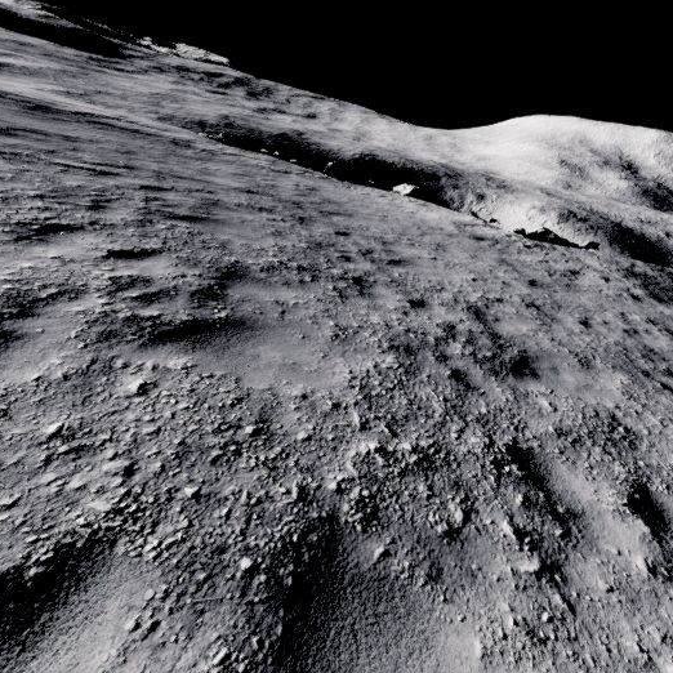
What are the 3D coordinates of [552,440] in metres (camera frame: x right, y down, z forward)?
(2.09, 1.00, 3.87)

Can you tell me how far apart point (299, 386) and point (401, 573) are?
1.68 meters

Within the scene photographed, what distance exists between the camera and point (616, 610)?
231 centimetres

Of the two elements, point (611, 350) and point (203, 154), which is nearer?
point (611, 350)

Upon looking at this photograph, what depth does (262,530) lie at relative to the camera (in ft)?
7.24

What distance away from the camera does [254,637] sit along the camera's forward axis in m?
1.76

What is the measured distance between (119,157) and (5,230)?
6970 mm

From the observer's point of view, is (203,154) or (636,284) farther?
(203,154)

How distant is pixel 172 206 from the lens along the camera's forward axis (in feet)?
24.9

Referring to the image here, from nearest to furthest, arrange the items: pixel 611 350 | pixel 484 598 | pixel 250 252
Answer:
pixel 484 598, pixel 250 252, pixel 611 350

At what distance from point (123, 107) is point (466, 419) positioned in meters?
97.1

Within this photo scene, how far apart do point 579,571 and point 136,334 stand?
3.63 meters

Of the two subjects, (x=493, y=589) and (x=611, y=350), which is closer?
(x=493, y=589)

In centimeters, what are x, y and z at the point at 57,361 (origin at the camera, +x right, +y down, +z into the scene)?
(-192, 17, 300)

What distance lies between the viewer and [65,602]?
1.73 m

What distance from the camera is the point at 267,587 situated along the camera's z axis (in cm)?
196

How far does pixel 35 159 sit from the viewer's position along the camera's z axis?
26.4ft

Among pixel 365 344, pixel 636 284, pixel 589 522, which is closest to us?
pixel 589 522

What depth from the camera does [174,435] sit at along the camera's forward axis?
8.64ft

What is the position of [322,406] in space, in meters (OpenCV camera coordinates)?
(-0.10, 0.56, 3.34)

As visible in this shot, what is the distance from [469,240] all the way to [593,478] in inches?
450

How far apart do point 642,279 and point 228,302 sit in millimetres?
16614

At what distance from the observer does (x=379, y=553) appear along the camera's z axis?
7.45 feet
